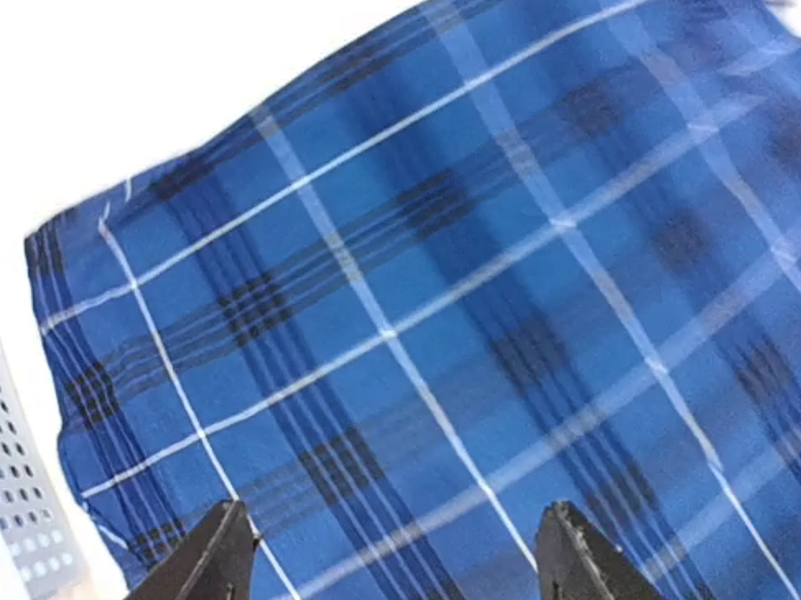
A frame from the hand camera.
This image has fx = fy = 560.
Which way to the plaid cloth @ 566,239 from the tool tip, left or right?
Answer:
right
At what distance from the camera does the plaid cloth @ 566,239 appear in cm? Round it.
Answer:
around 33 centimeters
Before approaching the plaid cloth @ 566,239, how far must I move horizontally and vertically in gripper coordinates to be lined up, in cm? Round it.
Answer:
10 centimeters right, 5 centimeters down
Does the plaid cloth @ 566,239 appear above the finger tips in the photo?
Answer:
yes
